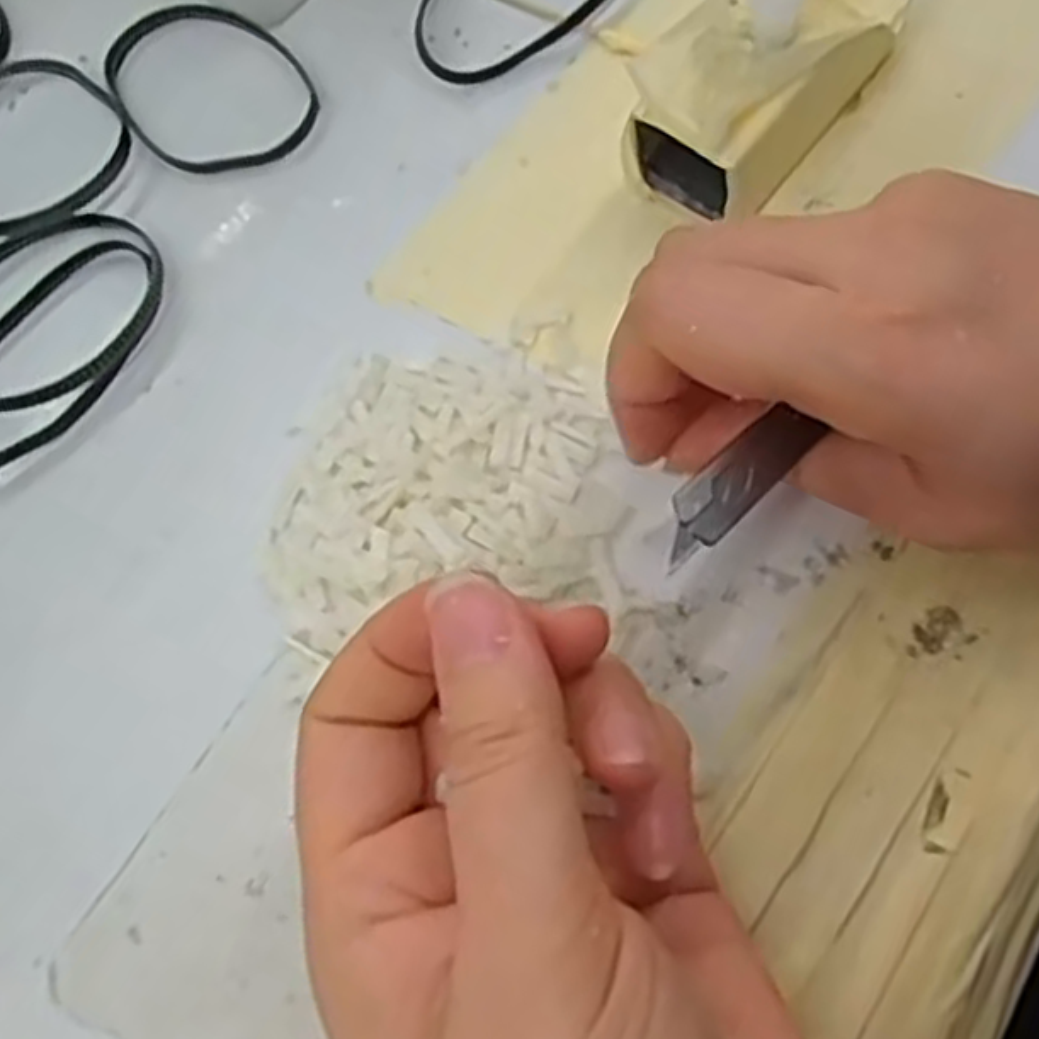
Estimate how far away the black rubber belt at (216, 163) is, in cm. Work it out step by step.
Edges: (106, 89), (317, 90)
True size ≈ 5.9 cm
Size in pixels = √((317 − 106)² + (90 − 89)²) = 211 px
Focal length ≈ 1130 px
Distance = focal length × true size ÷ size in pixels = 1130 × 5.9 ÷ 211 = 31.6 cm
